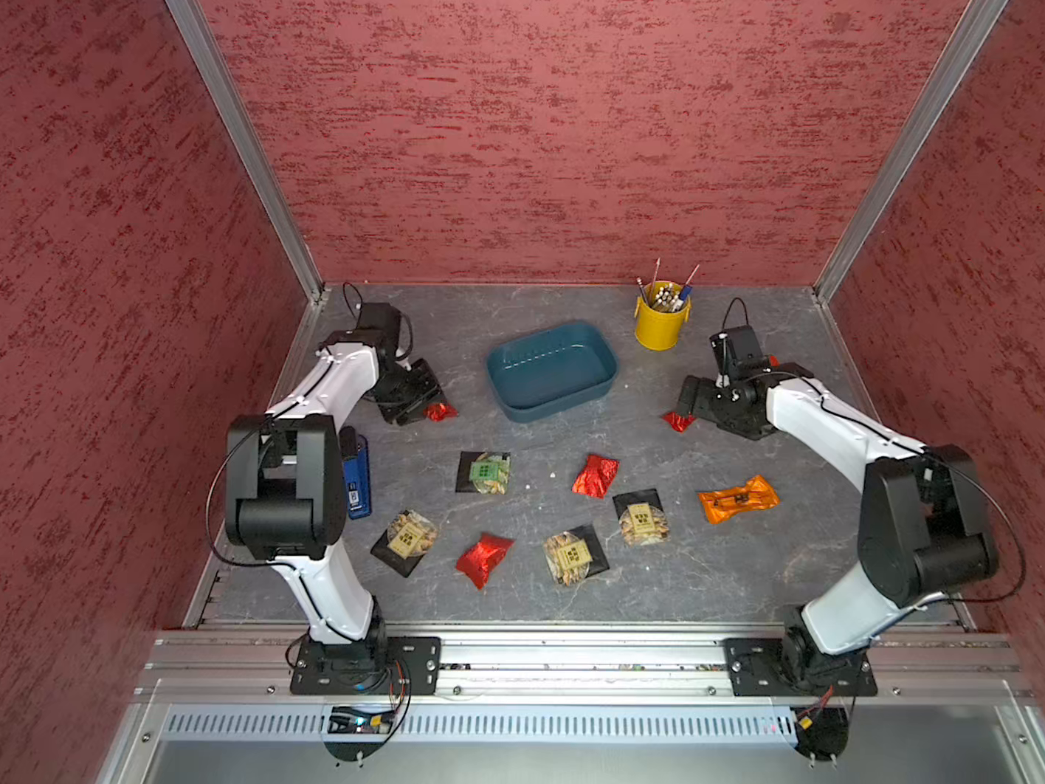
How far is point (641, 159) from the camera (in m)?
1.010
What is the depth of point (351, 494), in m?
0.877
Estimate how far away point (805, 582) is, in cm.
83.8
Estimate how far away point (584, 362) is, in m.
1.098
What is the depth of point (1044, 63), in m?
0.728
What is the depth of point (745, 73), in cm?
88.6
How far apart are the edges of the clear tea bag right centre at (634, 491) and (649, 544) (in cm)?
8.8
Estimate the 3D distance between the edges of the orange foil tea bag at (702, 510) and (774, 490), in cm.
13.4
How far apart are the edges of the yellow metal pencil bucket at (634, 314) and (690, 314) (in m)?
0.111
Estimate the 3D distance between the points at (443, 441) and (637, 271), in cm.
58.6
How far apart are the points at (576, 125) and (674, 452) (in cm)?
61.4
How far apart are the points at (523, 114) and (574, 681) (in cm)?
89.9
